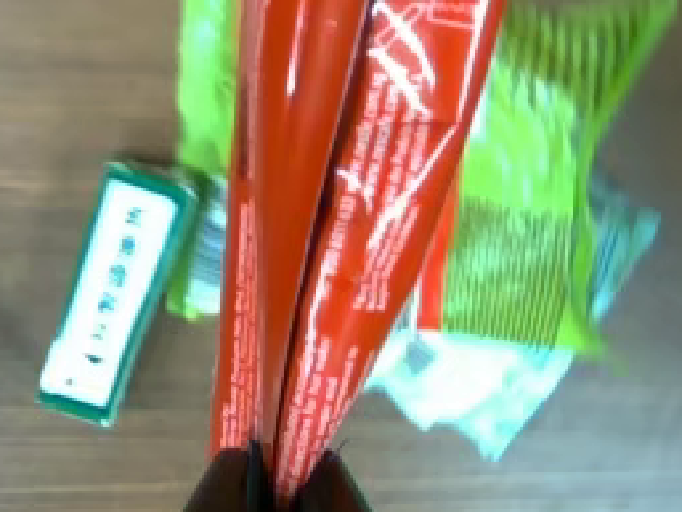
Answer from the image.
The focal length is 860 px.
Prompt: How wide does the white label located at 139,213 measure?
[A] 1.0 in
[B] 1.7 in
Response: A

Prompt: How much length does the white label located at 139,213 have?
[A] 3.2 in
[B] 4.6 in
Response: A

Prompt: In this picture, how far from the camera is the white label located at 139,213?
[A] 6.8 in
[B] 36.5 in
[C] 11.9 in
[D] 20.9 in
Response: C

